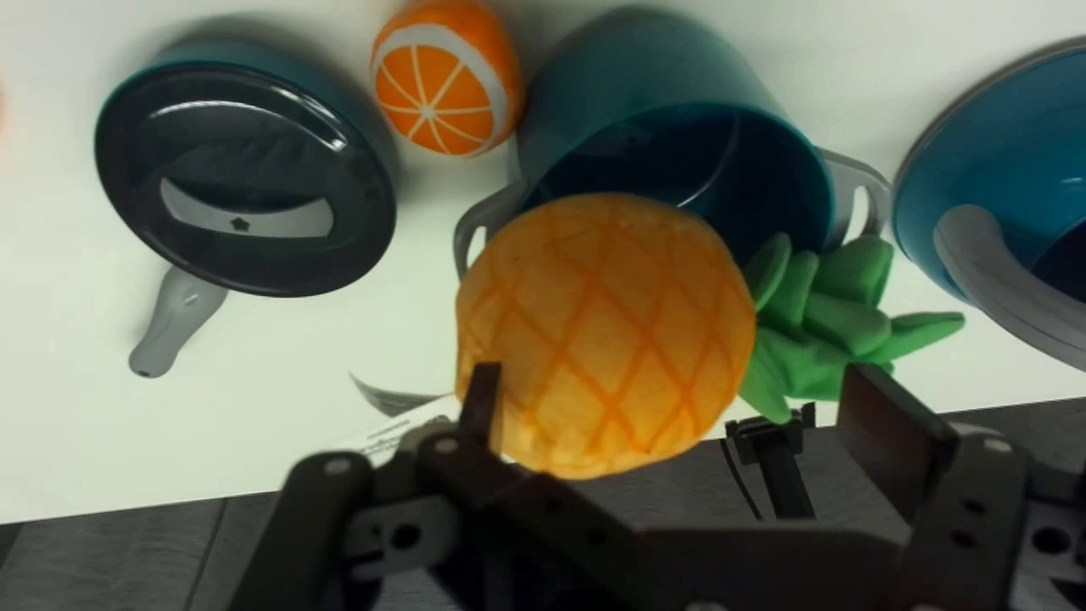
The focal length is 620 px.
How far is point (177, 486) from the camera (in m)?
0.447
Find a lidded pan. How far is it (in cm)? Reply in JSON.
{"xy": [246, 187], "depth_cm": 23.9}
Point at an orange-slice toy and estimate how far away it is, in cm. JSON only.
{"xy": [441, 81], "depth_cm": 20.6}
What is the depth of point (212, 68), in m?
0.213
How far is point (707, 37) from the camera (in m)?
0.232
